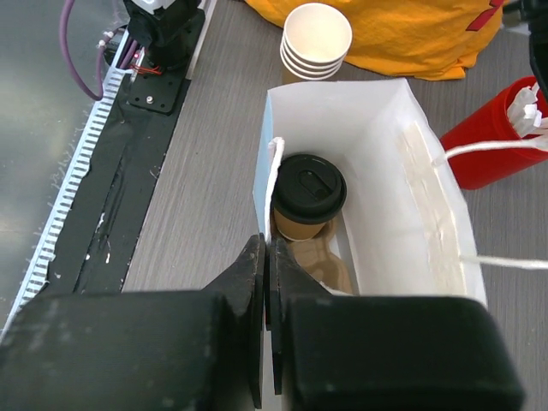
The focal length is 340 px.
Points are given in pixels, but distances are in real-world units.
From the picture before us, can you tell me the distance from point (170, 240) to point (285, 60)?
0.296m

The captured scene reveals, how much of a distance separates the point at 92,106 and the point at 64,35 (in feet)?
0.513

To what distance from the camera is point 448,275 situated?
247mm

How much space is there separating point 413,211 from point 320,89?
4.95 inches

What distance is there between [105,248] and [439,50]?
58.1 cm

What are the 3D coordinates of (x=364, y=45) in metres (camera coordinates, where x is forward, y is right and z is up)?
(0.527, 0.141, 0.252)

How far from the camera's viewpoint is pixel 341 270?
448mm

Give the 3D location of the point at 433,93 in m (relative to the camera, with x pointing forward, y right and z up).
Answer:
(0.575, 0.274, 0.193)

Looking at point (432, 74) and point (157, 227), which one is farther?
point (432, 74)

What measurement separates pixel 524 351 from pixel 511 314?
0.053m

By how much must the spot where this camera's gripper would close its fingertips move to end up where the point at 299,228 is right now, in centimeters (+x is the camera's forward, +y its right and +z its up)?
(21.6, 2.9, -0.7)

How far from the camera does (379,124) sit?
0.930 ft

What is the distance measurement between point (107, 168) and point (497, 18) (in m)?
0.646

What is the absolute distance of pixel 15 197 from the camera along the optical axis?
470 millimetres

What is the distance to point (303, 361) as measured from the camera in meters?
0.033

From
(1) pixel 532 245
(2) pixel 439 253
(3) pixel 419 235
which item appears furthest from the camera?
(1) pixel 532 245

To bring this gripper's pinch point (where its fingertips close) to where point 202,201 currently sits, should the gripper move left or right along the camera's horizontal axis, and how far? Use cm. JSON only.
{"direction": "left", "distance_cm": 10.5}

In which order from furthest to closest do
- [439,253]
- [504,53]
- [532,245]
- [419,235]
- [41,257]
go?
[504,53] → [532,245] → [41,257] → [419,235] → [439,253]

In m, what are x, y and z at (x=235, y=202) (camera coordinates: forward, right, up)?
(0.499, -0.059, 0.004)

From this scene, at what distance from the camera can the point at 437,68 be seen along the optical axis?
0.550 meters

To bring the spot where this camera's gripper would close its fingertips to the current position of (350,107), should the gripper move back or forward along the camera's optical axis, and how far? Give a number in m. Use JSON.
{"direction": "forward", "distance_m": 0.125}

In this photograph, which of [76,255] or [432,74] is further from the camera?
[432,74]

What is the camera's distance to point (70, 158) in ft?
1.608

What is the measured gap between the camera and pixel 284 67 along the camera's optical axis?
47.6 centimetres

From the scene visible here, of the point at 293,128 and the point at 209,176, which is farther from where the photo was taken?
the point at 209,176

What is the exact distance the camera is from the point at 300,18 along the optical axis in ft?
1.413

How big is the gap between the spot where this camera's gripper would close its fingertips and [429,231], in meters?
0.171
